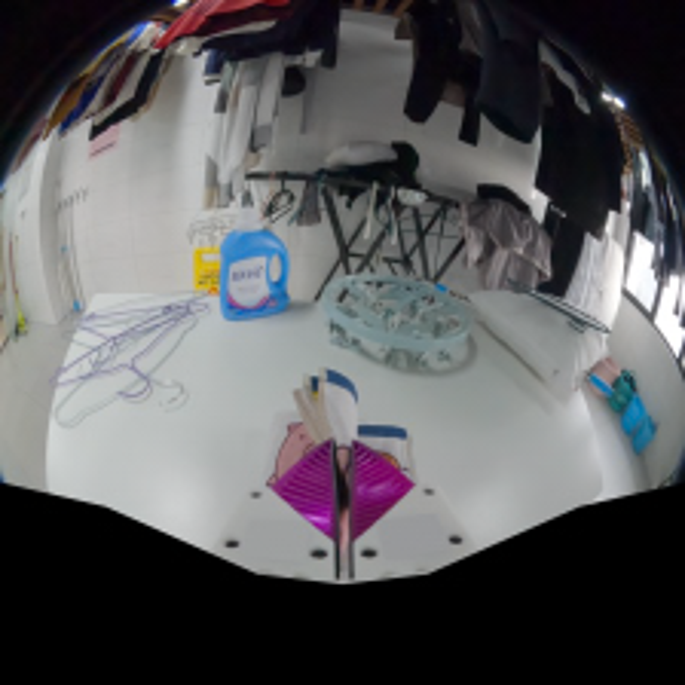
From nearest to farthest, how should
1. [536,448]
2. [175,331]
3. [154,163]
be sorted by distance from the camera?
1. [536,448]
2. [175,331]
3. [154,163]

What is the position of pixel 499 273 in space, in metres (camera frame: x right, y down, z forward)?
(0.739, -0.319, 1.076)

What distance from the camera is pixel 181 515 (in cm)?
19.6

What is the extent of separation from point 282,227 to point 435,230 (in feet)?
3.15

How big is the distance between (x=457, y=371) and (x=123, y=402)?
23.21 inches

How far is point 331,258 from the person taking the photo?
1663mm

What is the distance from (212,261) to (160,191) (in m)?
0.68

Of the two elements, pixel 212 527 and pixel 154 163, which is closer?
pixel 212 527

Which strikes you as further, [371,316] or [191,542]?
[371,316]

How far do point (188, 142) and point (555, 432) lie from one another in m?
2.04

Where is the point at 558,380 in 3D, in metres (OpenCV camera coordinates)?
(0.445, 0.081, 0.413)

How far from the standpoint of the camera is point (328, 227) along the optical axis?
1546 millimetres

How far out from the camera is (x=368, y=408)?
1.249ft

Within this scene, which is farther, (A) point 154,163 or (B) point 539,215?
(B) point 539,215

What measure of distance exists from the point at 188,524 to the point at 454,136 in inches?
79.05

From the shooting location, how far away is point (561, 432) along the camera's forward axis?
35.6 cm

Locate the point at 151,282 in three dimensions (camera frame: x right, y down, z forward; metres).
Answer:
(-1.398, -0.428, 1.546)

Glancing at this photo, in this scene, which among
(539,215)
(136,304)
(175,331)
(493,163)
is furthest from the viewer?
(539,215)

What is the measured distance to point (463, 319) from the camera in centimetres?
52.9

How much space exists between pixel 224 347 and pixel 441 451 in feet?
1.30

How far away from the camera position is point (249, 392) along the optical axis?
37.2 centimetres

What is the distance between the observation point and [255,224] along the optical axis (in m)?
0.46

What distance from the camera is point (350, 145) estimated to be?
3.327 ft
